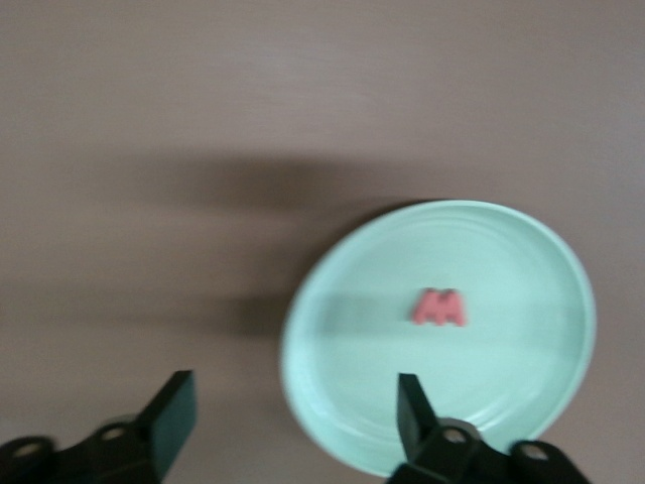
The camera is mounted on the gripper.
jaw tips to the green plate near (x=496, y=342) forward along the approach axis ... 0.101 m.
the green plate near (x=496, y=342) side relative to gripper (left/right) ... Right.
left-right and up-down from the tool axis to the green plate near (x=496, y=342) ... Right 0.130 m, down 0.020 m.
